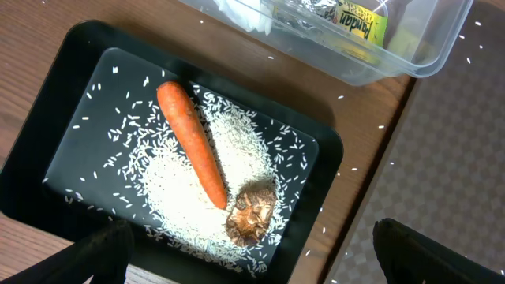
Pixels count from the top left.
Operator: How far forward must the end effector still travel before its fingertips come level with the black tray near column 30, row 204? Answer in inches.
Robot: About 4.6 inches along the axis.
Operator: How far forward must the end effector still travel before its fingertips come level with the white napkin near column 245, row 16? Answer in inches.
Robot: About 7.9 inches along the axis.
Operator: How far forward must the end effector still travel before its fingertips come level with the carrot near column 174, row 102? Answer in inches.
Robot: About 6.3 inches along the axis.
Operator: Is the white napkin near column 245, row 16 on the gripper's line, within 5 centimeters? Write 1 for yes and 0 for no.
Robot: 0
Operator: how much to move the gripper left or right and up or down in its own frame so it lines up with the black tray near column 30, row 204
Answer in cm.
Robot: The gripper should go 21.0 centimeters left and 8.6 centimeters down.
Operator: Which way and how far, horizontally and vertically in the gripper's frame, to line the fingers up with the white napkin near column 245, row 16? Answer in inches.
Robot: Go 0.3 inches left and 2.9 inches up.
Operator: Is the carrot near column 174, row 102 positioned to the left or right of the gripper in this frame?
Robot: left
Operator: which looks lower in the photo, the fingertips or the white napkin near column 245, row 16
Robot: The fingertips are lower in the photo.
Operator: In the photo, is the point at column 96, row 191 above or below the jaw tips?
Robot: In the photo, the point at column 96, row 191 is above the jaw tips.
